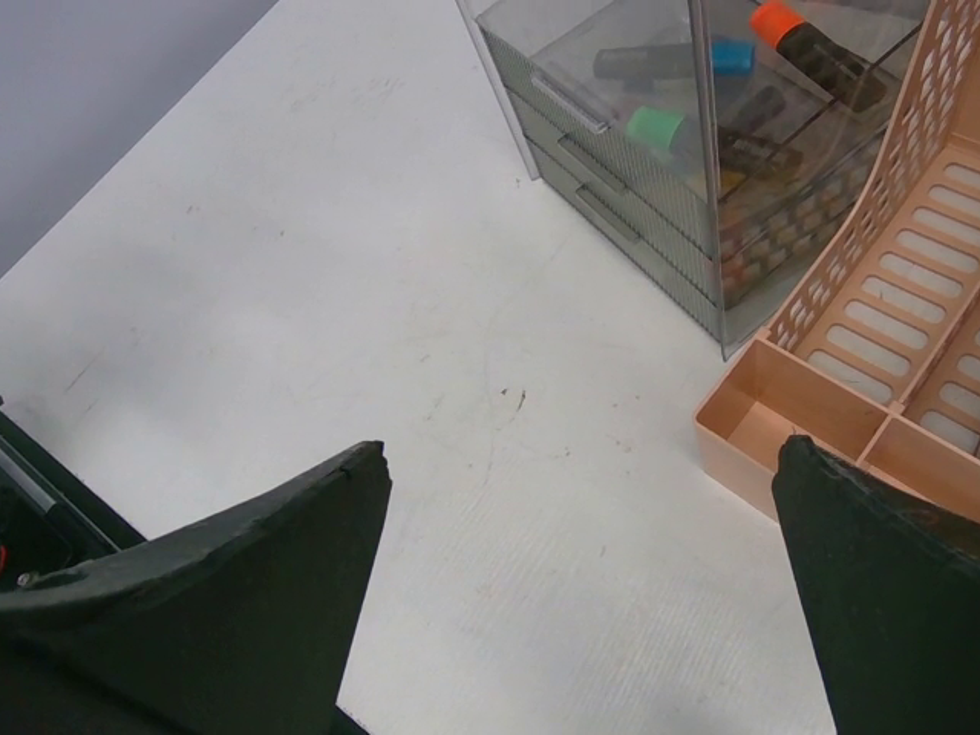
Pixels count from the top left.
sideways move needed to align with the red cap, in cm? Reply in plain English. The side offset from the fingertips to the red cap works out to 11.8 centimeters right.
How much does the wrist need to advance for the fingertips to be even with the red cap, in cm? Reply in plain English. Ignoring sideways offset, the red cap is ahead of the fingertips along the approach axis by 35.7 centimeters.
